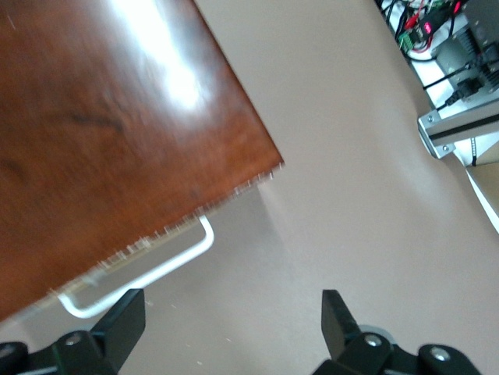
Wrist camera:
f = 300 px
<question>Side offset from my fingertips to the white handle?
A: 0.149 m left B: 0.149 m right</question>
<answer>A</answer>
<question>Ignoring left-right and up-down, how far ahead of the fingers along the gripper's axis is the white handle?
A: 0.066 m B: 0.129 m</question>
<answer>B</answer>
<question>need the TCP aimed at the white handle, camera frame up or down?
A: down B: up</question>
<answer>A</answer>
